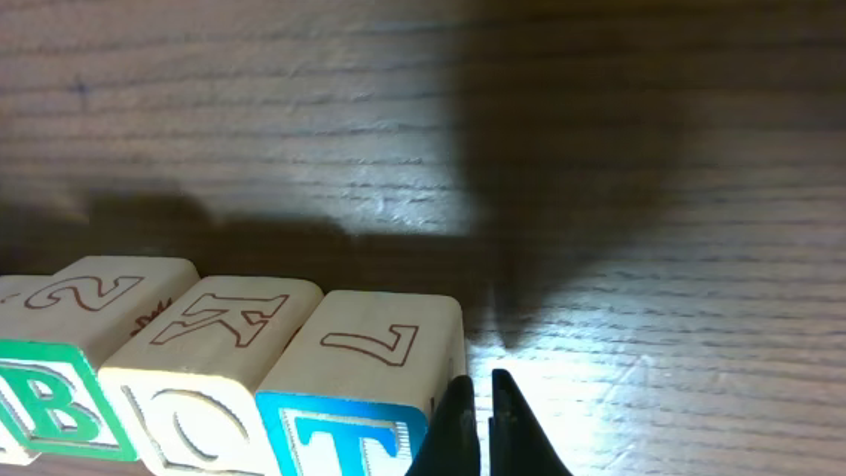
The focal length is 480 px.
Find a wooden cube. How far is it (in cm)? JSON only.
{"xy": [75, 317], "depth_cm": 9.1}
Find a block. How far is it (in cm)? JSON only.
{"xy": [353, 388], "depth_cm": 7.8}
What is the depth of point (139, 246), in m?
0.110
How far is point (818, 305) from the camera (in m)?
0.087
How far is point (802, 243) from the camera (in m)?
0.082
